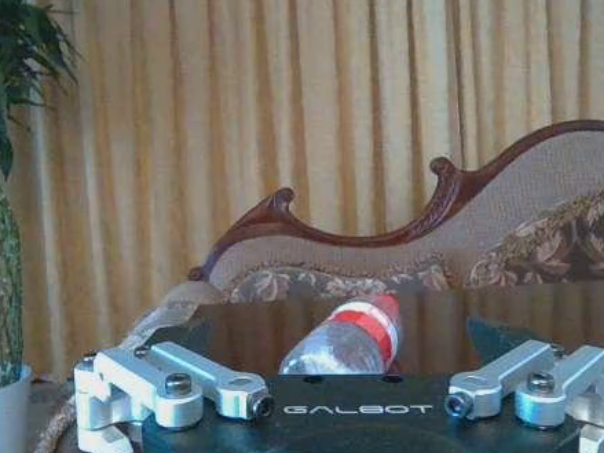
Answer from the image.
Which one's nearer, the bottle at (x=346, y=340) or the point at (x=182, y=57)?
bottle at (x=346, y=340)
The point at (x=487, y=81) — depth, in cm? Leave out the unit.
238.5
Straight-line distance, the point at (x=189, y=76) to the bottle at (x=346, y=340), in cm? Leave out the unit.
214.3
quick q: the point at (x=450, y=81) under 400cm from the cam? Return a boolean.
True
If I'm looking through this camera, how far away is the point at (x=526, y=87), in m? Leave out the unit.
2.394
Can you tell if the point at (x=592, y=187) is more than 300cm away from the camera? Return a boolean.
False
